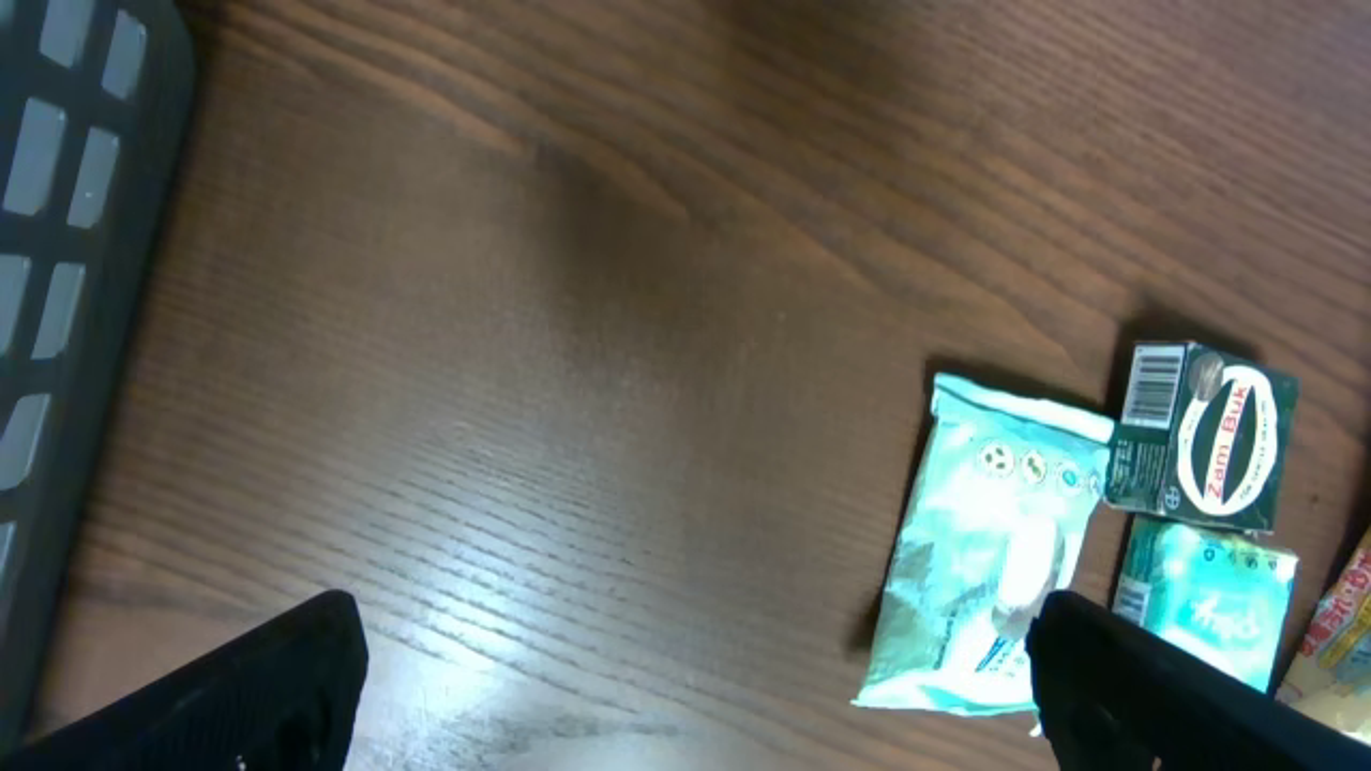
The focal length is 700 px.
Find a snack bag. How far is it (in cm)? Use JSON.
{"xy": [1207, 585], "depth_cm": 25.4}
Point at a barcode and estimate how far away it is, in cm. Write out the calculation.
Position in the image: (1159, 360)
Edge pixels: (1145, 426), (1161, 347)
Apparent size = √((1161 - 1145)² + (426 - 347)²) = 81 px
True size ≈ 3.0 cm
Depth = focal length · true size / apparent size = 700 · 3.0 / 81 = 25.9 cm
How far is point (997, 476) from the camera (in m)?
0.245
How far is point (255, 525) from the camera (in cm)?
24.1
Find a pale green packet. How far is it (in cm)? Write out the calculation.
Position in the image: (1016, 459)
Edge pixels: (948, 712), (1027, 398)
Apparent size = √((1027 - 948)² + (712 - 398)²) = 324 px
True size ≈ 11.7 cm
Depth = focal length · true size / apparent size = 700 · 11.7 / 324 = 25.3 cm
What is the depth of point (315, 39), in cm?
23.6
